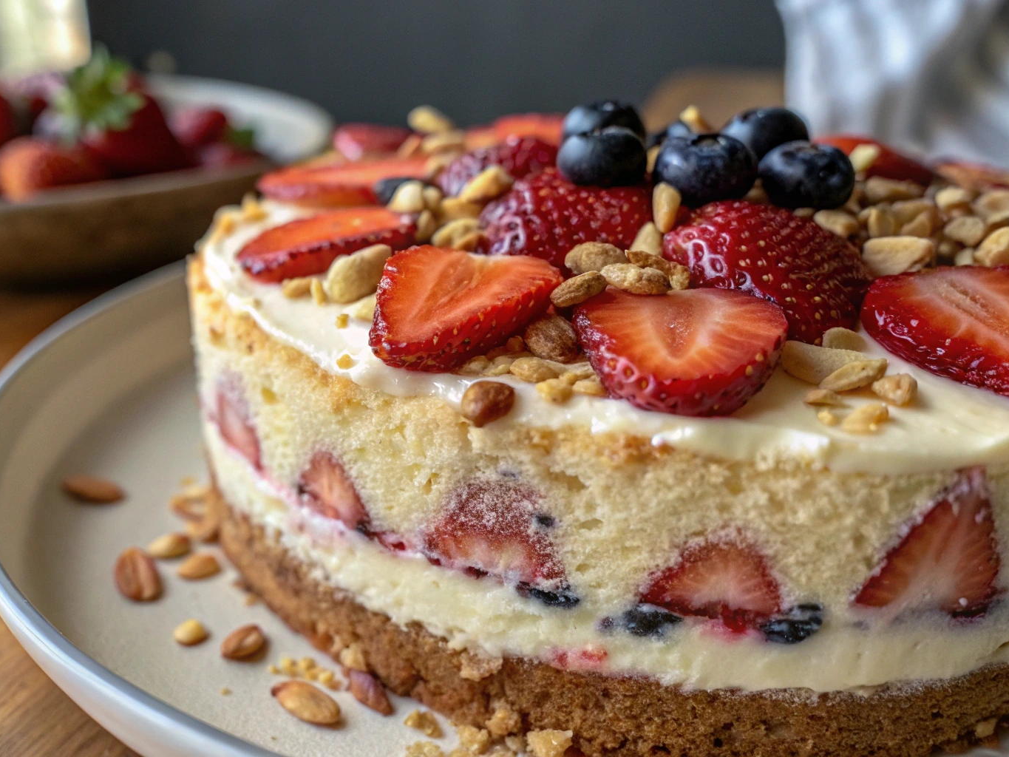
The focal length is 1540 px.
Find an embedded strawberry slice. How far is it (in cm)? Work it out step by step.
Location: (681, 346)
Edges: (579, 341), (778, 351)
Size in the image = √((778 - 579)² + (351 - 341)²) = 199 px
True size ≈ 2.8 cm
Distance = focal length × true size / size in the image = 1540 × 2.8 / 199 = 21.7 cm
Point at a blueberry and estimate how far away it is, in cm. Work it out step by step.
Location: (706, 168)
Edges: (653, 163), (755, 172)
Size in the image = √((755 - 653)² + (172 - 163)²) = 102 px
True size ≈ 1.7 cm
Distance = focal length × true size / size in the image = 1540 × 1.7 / 102 = 25.7 cm
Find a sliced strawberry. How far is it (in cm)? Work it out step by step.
Location: (773, 262)
Edges: (681, 225), (862, 297)
Size in the image = √((862 - 681)² + (297 - 225)²) = 195 px
True size ≈ 3.0 cm
Distance = focal length × true size / size in the image = 1540 × 3.0 / 195 = 23.7 cm
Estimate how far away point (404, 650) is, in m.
0.243
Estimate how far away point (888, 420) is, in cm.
21.1
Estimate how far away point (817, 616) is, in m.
0.218
